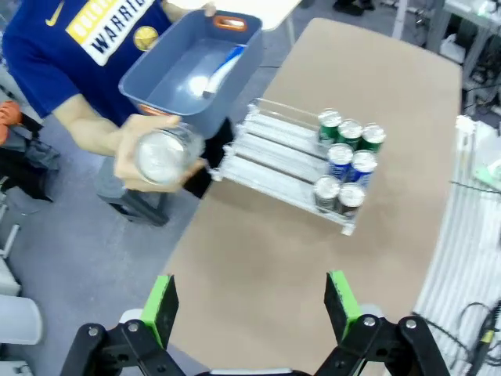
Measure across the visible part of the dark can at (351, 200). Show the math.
Physical span ~ 5.2 cm
Edges: (338, 195), (362, 204)
Span in pixels = sqrt((362 - 338)**2 + (204 - 195)**2) = 26 px
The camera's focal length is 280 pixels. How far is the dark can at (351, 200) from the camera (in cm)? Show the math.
Distance from the camera = focal length * physical span / span in pixels = 280 * 5.2 / 26 = 56.0 cm
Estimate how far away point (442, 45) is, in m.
1.51
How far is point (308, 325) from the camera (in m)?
0.58
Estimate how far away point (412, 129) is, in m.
0.70
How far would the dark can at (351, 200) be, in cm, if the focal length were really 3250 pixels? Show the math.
Distance from the camera = focal length * physical span / span in pixels = 3250 * 5.2 / 26 = 650.0 cm
